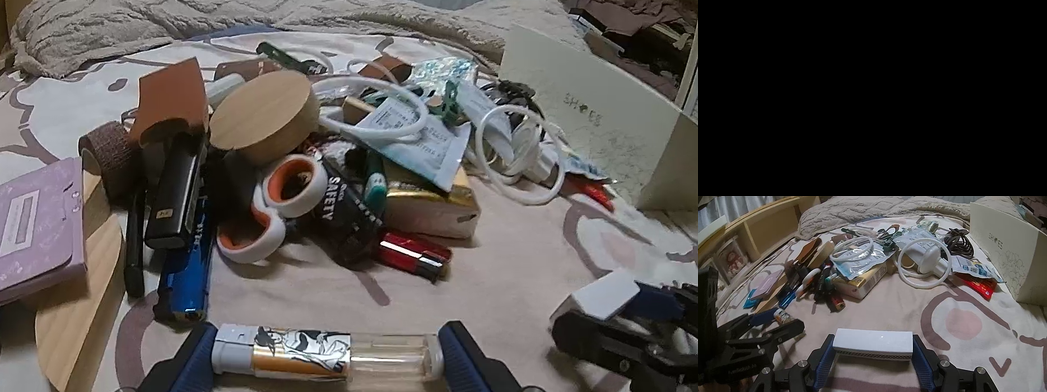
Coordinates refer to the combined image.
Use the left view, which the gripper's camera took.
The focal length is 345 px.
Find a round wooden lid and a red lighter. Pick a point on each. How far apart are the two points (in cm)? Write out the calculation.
Round wooden lid: pixel (263, 122), depth: about 17.0 cm
Red lighter: pixel (413, 253), depth: about 15.2 cm
Offset across the image: about 9.9 cm
Depth offset = 17.0 - 15.2 = 1.8 cm
Straight-line distance = sqrt(offset across the image^2 + depth offset^2) = sqrt(9.9^2 + 1.8^2) = 10.1 cm
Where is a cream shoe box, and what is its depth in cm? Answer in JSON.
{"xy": [610, 133], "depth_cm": 25.7}
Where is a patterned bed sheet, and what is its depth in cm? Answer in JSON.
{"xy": [525, 256], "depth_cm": 16.6}
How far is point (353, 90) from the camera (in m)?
0.227
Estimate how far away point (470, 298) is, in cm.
14.2
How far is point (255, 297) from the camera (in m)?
0.136
